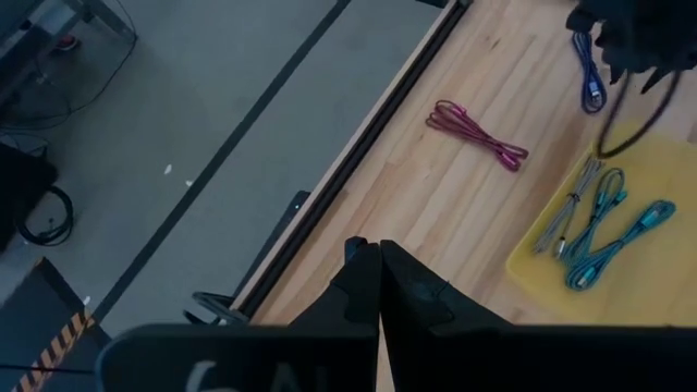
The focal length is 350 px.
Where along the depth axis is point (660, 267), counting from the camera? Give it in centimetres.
About 43.2 centimetres.
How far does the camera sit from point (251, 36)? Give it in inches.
About 78.3 inches.
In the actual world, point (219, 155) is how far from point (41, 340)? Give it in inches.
About 46.1 inches.
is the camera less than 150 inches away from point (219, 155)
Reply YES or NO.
YES.
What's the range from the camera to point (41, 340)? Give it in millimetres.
About 1608 millimetres.
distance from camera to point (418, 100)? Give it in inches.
About 23.8 inches.
